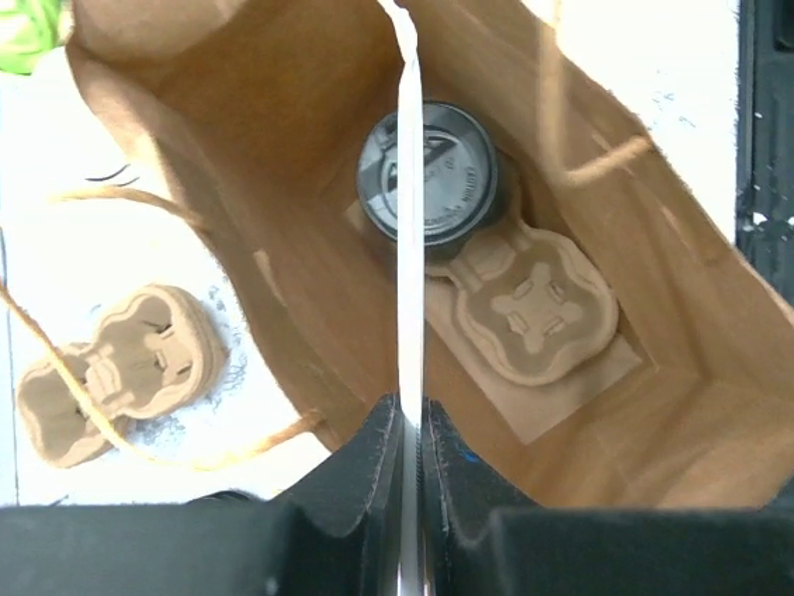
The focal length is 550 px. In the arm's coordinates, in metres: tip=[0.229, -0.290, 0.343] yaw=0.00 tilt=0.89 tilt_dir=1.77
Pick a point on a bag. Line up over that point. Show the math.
Bag: pixel (249, 101)
Going straight down, the gripper lands at: (502, 361)
Error right in the image ≈ -0.114 m
Error up in the image ≈ 0.138 m
Image right, in the arm's axes = (cos(yaw), sin(yaw)) = (cos(0.00), sin(0.00)) = (1.000, 0.000)
Image up, in the arm's axes = (-sin(yaw), cos(yaw)) = (0.000, 1.000)
Move = error right · image right + error up · image up = -0.114 · (1.000, 0.000) + 0.138 · (0.000, 1.000) = (-0.114, 0.138) m
New position = tip + move = (0.229, -0.290) + (-0.114, 0.138) = (0.115, -0.152) m
Length of the move = √((-0.114)² + 0.138²) = 0.179 m
Lined up before moving (within 0.02 m)? 0.179 ≥ 0.02, so no
